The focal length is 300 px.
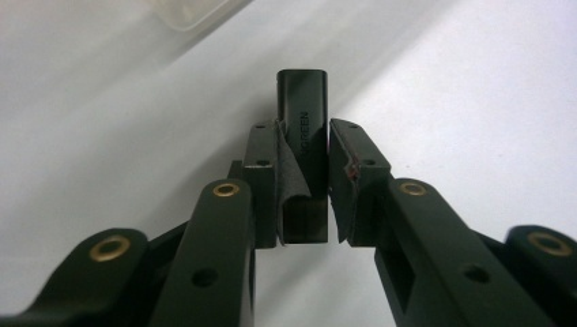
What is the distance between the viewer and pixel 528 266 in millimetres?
60

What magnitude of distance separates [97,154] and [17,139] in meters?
0.032

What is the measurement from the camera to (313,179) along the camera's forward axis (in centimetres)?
10.4

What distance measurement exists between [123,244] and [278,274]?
0.070m

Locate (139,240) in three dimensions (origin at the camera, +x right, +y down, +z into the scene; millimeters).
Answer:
(-31, 16, 62)

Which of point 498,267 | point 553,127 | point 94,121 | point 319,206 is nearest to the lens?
point 498,267

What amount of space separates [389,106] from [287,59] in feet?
0.173

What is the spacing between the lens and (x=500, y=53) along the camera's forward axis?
5.91 inches

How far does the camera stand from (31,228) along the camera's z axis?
11.3cm

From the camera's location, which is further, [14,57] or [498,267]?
[14,57]

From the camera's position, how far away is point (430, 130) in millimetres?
138

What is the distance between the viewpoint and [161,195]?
12.0 cm

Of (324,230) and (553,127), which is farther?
(553,127)

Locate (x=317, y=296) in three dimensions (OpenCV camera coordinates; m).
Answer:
(0.012, 0.053, 0.118)

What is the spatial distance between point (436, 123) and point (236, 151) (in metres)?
0.094

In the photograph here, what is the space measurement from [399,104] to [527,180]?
70 mm

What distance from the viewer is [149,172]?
121 mm

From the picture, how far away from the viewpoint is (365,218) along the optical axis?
0.282ft

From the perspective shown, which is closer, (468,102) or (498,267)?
(498,267)

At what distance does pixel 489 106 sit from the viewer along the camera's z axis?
5.65 inches

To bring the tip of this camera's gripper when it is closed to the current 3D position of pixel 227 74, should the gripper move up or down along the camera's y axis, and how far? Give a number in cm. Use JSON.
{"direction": "up", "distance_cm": 3.6}

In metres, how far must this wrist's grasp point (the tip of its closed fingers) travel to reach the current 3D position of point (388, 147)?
0.048

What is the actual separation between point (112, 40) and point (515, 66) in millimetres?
196

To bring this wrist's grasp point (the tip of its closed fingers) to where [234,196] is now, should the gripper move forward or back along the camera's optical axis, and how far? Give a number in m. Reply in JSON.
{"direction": "back", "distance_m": 0.033}

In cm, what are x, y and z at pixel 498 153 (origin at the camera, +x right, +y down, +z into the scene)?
(10.0, -0.5, 13.9)

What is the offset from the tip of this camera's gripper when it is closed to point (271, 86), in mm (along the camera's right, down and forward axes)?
(-13, -30, 27)

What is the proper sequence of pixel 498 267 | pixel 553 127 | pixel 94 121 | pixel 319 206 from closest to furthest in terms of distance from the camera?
pixel 498 267 < pixel 319 206 < pixel 94 121 < pixel 553 127
